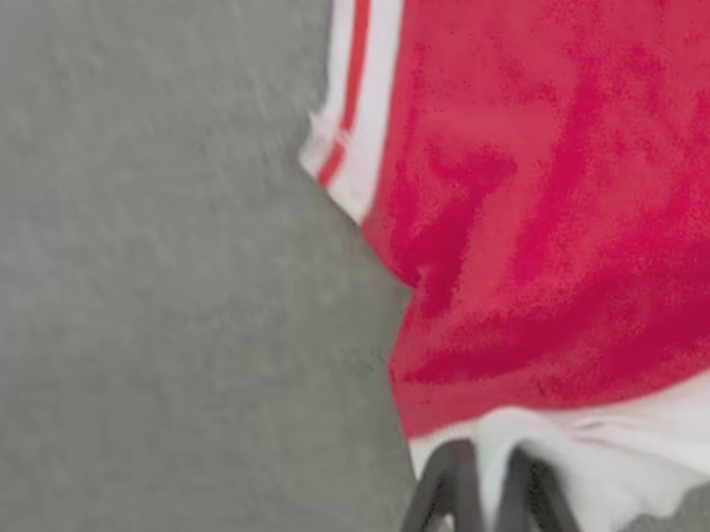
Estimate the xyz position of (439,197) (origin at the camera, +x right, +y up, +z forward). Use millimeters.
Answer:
(19, 15, 181)

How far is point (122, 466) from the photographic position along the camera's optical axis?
19.4cm

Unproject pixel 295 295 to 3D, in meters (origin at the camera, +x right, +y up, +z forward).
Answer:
(-0.013, -0.007, 0.194)

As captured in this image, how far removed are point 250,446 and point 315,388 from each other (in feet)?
0.07

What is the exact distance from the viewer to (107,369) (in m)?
0.20

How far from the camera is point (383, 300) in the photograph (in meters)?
0.19

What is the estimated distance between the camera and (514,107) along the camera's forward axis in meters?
0.18

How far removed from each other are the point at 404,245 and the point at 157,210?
2.33 inches

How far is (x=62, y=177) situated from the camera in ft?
0.68

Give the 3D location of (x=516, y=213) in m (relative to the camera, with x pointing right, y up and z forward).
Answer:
(0.035, 0.012, 0.177)

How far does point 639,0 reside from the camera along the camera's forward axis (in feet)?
0.59

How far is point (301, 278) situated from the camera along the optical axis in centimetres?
19.4

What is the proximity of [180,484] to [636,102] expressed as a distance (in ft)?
0.44

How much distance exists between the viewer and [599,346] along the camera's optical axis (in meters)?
0.17

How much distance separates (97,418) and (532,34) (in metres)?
0.13

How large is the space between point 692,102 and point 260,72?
10.1 centimetres

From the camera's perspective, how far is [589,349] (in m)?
0.17

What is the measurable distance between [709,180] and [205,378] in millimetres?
124
